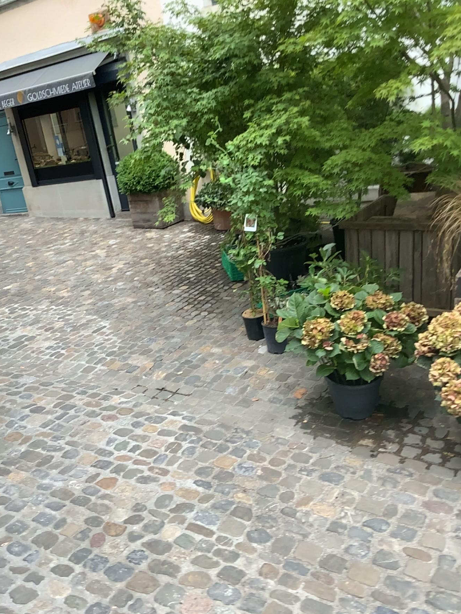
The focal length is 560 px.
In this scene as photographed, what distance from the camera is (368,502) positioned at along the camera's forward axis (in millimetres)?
2352

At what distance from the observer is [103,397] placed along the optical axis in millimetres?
3553

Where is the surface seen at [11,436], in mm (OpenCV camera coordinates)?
(-1260, 745, 3204)

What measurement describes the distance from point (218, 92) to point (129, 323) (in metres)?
1.99

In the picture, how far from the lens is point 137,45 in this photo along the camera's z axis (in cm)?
420

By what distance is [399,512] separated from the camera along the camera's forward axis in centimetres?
227

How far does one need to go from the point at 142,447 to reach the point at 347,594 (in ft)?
4.48

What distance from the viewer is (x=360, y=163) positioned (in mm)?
3681

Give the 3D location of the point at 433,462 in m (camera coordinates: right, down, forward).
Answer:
(0.93, 0.71, 2.57)

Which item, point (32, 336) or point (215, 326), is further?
point (32, 336)

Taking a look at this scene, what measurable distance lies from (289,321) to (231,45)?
6.76ft

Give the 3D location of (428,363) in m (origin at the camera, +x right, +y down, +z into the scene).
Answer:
(1.01, 0.28, 2.85)

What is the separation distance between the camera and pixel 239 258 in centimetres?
410

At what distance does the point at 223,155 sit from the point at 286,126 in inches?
18.8

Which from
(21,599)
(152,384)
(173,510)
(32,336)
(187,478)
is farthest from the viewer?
(32,336)

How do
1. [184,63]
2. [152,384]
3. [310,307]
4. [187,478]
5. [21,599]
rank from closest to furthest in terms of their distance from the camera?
[21,599], [187,478], [310,307], [152,384], [184,63]

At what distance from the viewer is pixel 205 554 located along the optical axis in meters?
2.15

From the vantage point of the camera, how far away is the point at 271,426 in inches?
119

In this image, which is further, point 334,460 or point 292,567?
point 334,460

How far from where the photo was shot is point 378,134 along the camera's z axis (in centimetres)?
383

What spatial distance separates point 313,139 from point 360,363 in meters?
1.67

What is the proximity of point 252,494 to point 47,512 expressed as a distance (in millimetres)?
925

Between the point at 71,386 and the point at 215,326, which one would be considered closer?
the point at 71,386
